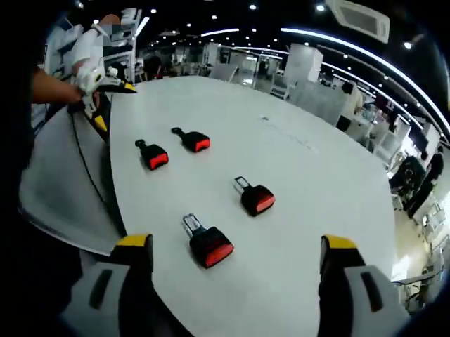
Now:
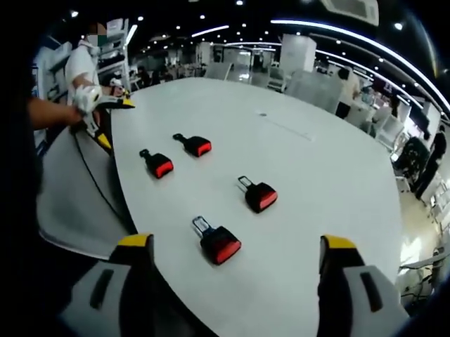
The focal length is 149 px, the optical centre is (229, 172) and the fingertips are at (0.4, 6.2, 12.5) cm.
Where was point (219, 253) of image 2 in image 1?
[208, 255]
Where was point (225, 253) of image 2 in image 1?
[215, 255]
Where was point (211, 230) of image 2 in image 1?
[202, 230]
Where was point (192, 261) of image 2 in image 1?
[179, 262]
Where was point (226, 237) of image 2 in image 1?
[218, 239]
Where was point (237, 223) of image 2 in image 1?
[231, 225]
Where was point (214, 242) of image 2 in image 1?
[204, 243]
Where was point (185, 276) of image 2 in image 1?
[171, 277]
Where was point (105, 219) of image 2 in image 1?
[92, 206]
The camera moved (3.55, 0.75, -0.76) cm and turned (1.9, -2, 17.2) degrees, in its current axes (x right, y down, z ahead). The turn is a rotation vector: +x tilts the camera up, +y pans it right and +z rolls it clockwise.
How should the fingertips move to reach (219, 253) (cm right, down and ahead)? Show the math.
In image 1: (208, 255)
Lens distortion: too large to triangulate
Depth by eye ≈ 19.1 cm
Right of the camera ≈ -1.5 cm
Down from the camera ≈ 11.6 cm
Offset = (right, down, depth) − fingertips = (-1.5, 11.6, 19.1) − (0.4, 6.2, 12.5) = (-1.9, 5.4, 6.6) cm
Between the fingers? no
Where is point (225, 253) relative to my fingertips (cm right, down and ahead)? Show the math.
In image 1: (215, 255)
Lens distortion: too large to triangulate
Depth by eye ≈ 19.4 cm
Right of the camera ≈ -0.6 cm
Down from the camera ≈ 11.8 cm
Offset = (right, down, depth) − fingertips = (-0.6, 11.8, 19.4) − (0.4, 6.2, 12.5) = (-1.0, 5.6, 6.9) cm
Between the fingers? no
